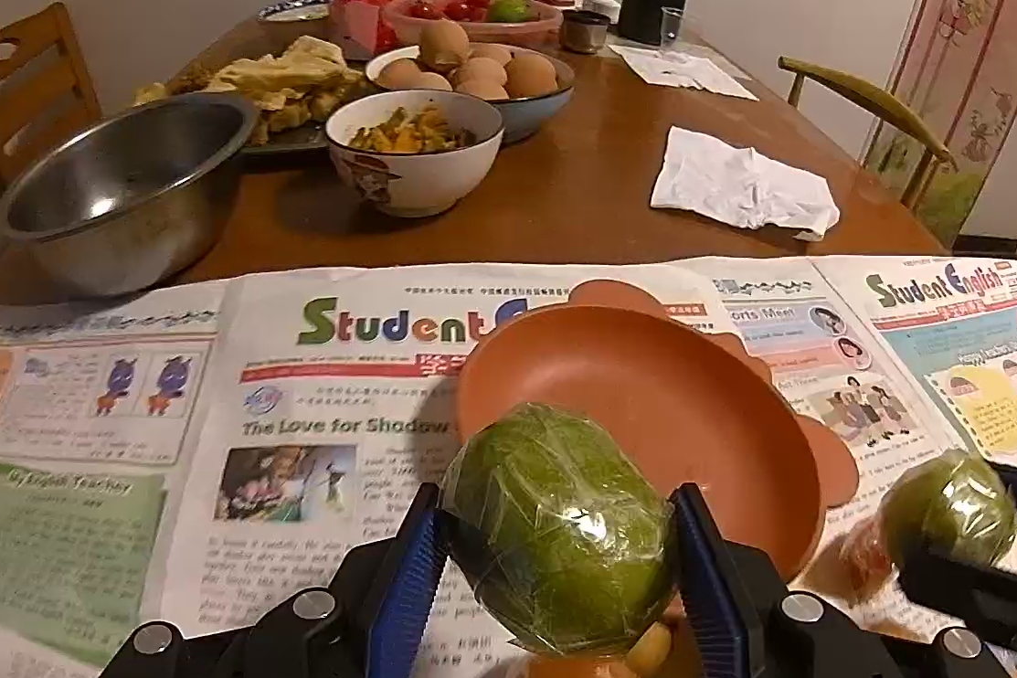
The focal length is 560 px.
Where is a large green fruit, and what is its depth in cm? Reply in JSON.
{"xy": [557, 533], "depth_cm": 9.5}
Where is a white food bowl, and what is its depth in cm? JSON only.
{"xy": [426, 183], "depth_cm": 30.8}
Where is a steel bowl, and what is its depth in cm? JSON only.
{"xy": [132, 211], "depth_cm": 21.2}
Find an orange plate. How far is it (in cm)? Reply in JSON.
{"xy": [684, 405], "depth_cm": 25.1}
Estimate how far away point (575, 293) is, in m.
0.265
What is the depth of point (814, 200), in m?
0.445
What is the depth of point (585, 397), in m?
0.246
